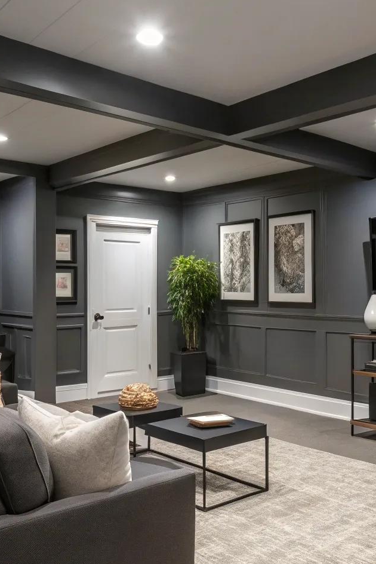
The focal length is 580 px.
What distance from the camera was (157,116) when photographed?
362 cm

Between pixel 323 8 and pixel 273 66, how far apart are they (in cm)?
70

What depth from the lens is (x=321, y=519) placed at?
3083 mm

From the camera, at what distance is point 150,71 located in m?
3.42

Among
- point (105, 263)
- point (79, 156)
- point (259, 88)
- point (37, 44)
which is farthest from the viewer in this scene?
point (105, 263)

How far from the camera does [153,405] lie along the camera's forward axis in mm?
3976

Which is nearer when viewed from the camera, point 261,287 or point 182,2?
point 182,2

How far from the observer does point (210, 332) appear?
23.9ft

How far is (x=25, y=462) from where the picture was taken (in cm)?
201

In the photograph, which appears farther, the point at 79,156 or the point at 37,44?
the point at 79,156

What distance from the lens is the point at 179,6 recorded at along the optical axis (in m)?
2.63

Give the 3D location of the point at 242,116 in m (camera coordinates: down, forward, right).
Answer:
(-1.11, 3.92, 0.37)

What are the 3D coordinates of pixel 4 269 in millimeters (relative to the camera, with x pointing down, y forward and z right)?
(-141, 6796, -2100)

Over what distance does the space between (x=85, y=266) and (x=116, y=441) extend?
4.72 m

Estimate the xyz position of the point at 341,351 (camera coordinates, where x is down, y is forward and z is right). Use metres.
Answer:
(0.69, 5.63, 1.52)

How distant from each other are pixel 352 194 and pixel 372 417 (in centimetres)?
213

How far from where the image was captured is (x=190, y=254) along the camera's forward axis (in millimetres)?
7553

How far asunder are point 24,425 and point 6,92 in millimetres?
1900

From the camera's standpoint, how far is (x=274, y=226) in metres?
6.34

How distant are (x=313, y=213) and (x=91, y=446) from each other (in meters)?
4.33

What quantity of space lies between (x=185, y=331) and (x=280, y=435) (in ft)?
7.72

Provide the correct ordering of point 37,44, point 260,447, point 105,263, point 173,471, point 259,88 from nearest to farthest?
point 173,471
point 37,44
point 259,88
point 260,447
point 105,263
